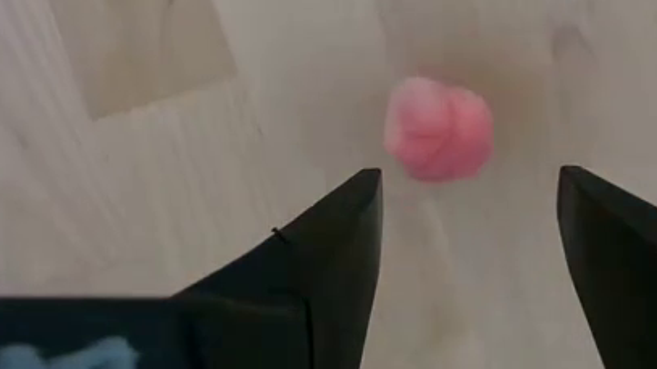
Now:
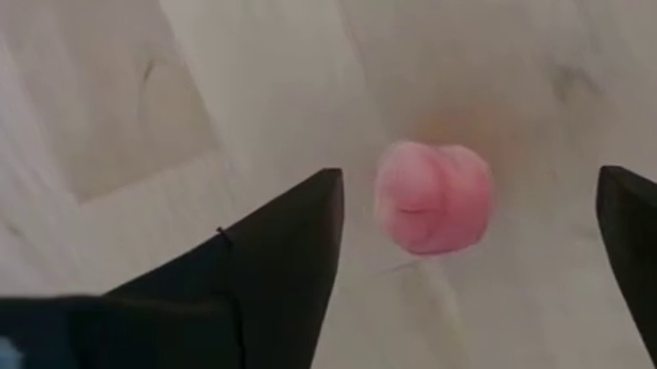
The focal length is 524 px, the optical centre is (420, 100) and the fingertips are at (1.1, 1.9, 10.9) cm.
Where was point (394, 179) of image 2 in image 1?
[405, 108]
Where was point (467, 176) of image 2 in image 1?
[472, 109]
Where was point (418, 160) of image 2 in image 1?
[429, 92]
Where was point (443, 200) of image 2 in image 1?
[450, 128]
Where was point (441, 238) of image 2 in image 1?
[442, 166]
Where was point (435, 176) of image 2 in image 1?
[444, 106]
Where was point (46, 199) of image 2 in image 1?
[59, 114]
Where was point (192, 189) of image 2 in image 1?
[206, 113]
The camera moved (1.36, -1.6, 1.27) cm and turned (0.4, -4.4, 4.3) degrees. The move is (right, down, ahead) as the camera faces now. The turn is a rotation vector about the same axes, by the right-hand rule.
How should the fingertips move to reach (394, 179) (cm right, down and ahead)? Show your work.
Match in image 1: (405, 108)
Lens distortion: small
With the camera's turn undone = (405, 108) rotated by (-0.4, 4.4, -4.3) degrees = (446, 111)
Disparity in y = 111 - 179 = -68 px
Pixels from centre = 111 - 100 = 11 px
Depth = (focal length * move down - pixels from centre * move ahead) / disparity = (524 * (-1.6) - 11 * 1.27) / (-68) = (-838.4 - 13.97) / (-68) = -852.37 / (-68) = 12.5 cm
Right of the camera = (x - centre x) * depth / focal length = (394 - 420) * 12.5 / 524 = -0.6 cm
Down from the camera = (y - centre y) * depth / focal length = (179 - 100) * 12.5 / 524 = 1.9 cm
From the fingertips = (right, down, depth) - fingertips = (-0.6, 1.9, 12.5) - (1.1, 1.9, 10.9) = (-1.7, 0.0, 1.6) cm
Is that point where the fingertips would close? maybe
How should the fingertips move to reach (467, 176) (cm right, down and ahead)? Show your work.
Match in image 1: (472, 109)
Lens distortion: small
With the camera's turn undone = (472, 109) rotated by (-0.4, 4.4, -4.3) degrees = (514, 107)
Disparity in y = 107 - 176 = -69 px
Pixels from centre = 107 - 100 = 7 px
Depth = (focal length * move down - pixels from centre * move ahead) / disparity = (524 * (-1.6) - 7 * 1.27) / (-69) = (-838.4 - 8.89) / (-69) = -847.29 / (-69) = 12.3 cm
Right of the camera = (x - centre x) * depth / focal length = (467 - 420) * 12.3 / 524 = 1.1 cm
Down from the camera = (y - centre y) * depth / focal length = (176 - 100) * 12.3 / 524 = 1.8 cm
From the fingertips = (right, down, depth) - fingertips = (1.1, 1.8, 12.3) - (1.1, 1.9, 10.9) = (0.0, -0.1, 1.4) cm
Is that point where the fingertips would close? maybe
